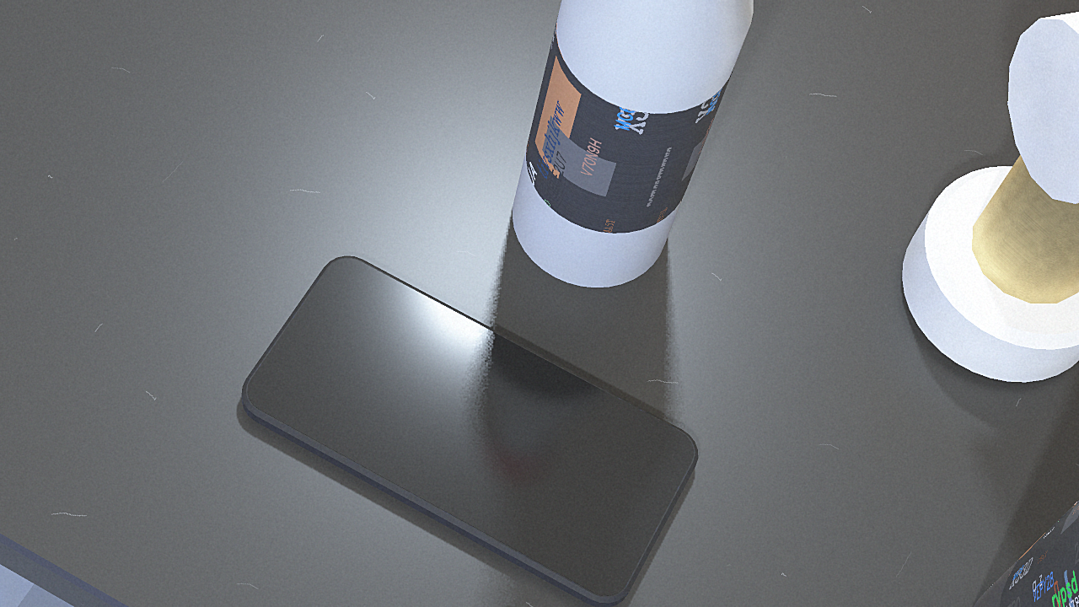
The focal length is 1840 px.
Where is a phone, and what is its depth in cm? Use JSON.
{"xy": [472, 429], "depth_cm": 64.3}
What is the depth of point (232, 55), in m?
0.714
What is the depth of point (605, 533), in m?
0.631
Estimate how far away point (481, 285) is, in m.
0.680
